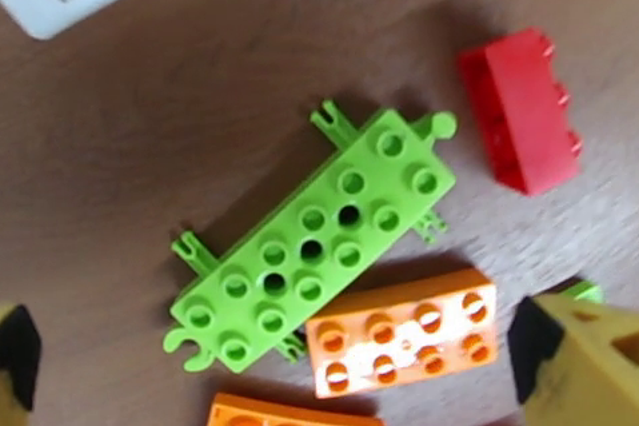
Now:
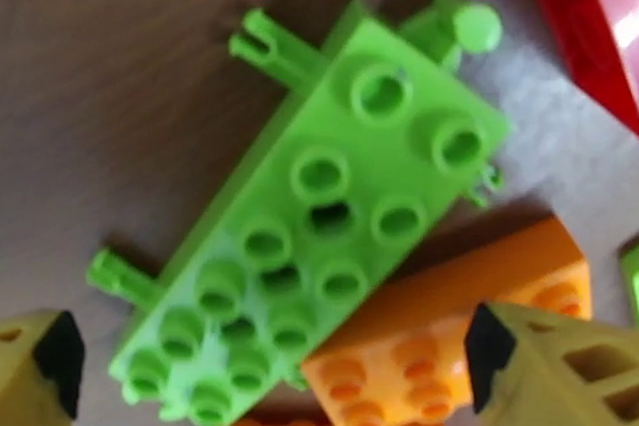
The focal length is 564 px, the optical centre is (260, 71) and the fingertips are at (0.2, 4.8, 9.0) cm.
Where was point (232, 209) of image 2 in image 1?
[295, 201]
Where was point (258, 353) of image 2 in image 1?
[282, 305]
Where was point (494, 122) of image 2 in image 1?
[444, 176]
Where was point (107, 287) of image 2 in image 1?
[185, 252]
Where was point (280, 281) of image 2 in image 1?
[312, 251]
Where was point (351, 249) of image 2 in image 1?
[360, 234]
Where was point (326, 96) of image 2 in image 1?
[363, 144]
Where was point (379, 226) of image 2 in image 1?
[378, 222]
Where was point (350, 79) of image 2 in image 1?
[377, 136]
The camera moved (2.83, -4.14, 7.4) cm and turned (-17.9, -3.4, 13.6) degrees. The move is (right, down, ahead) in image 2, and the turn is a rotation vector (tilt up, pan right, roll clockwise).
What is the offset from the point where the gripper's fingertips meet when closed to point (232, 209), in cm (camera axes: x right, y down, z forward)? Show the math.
In image 1: (295, 201)
Lens distortion: small
With the camera's turn undone = (295, 201) rotated by (17.9, 3.4, -13.6) degrees = (336, 9)
Shift in y = 9 - 209 = -200 px
Pixels from centre = 9 - 71 = -62 px
Depth = (focal length * move down - pixels from centre * move ahead) / shift = (564 * (-4.14) - (-62) * 7.4) / (-200) = (-2334.96 - (-458.8)) / (-200) = -1876.16 / (-200) = 9.4 cm
Right of the camera = (x - centre x) * depth / focal length = (232 - 260) * 9.4 / 564 = -0.5 cm
Down from the camera = (y - centre y) * depth / focal length = (209 - 71) * 9.4 / 564 = 2.3 cm
From the fingertips = (right, down, depth) - fingertips = (-0.5, 2.3, 9.4) - (0.2, 4.8, 9.0) = (-0.7, -2.5, 0.4) cm
Between the fingers? no
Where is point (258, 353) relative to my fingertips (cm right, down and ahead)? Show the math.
In image 1: (282, 305)
Lens distortion: small
With the camera's turn undone = (282, 305) rotated by (17.9, 3.4, -13.6) degrees = (344, 104)
Shift in y = 104 - 353 = -249 px
Pixels from centre = 104 - 71 = 33 px
Depth = (focal length * move down - pixels from centre * move ahead) / shift = (564 * (-4.14) - 33 * 7.4) / (-249) = (-2334.96 - 244.2) / (-249) = -2579.16 / (-249) = 10.4 cm
Right of the camera: about -0.1 cm
Down from the camera: about 5.8 cm
From the fingertips = (right, down, depth) - fingertips = (-0.1, 5.8, 10.4) - (0.2, 4.8, 9.0) = (-0.3, 1.0, 1.4) cm
Between the fingers? maybe
